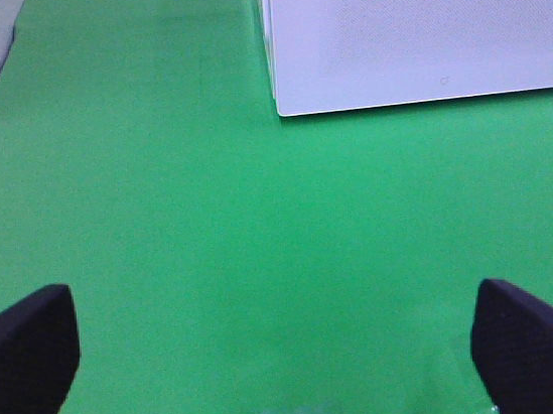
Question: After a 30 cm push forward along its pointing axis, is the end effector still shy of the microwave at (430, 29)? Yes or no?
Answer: yes

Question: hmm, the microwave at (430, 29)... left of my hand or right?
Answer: right

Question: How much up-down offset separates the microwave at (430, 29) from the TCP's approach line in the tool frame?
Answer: 4.4 cm up

